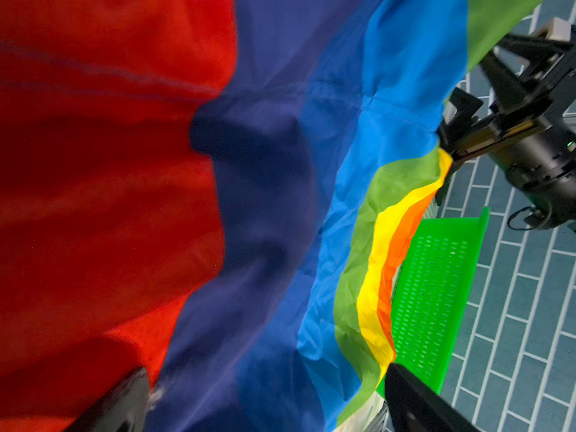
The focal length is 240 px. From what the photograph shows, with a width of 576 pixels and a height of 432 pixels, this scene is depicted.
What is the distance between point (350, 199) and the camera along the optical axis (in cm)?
18.9

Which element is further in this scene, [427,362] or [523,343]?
[523,343]

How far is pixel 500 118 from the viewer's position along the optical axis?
24.6 centimetres

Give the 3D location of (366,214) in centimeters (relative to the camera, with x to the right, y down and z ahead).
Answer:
(7.2, 0.0, 23.5)

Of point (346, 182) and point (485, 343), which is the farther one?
point (485, 343)

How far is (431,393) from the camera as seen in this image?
0.247 feet

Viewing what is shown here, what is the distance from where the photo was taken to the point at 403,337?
16.84 inches

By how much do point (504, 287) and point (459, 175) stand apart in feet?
0.912

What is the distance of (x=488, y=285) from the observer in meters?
0.620

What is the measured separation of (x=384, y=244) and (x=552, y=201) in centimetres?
16.1

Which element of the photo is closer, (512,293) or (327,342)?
(327,342)

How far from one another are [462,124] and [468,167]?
1.663 feet

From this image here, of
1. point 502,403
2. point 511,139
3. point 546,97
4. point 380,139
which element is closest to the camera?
point 380,139

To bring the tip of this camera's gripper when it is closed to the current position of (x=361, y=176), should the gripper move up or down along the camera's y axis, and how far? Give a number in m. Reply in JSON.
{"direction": "up", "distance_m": 0.083}

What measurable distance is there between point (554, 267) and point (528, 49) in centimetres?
56.1

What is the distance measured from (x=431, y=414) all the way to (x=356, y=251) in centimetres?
18.2

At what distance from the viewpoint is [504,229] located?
24.76 inches

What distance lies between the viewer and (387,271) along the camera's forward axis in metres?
0.336

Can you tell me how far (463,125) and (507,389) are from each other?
616mm

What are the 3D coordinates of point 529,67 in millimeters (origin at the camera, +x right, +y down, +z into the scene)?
(197, -114, 228)

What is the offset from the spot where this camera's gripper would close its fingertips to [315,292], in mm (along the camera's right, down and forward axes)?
(31, 2, 106)

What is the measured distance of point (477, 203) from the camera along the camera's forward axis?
66.6 cm

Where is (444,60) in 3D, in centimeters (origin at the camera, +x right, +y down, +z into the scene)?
(8.5, -8.0, 14.9)

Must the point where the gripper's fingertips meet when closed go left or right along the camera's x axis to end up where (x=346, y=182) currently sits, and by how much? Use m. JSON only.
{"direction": "right", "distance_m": 0.048}

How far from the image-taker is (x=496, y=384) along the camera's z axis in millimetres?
574

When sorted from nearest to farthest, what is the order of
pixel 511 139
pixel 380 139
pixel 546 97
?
pixel 380 139 < pixel 546 97 < pixel 511 139

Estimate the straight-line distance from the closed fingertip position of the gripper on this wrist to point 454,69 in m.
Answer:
0.179
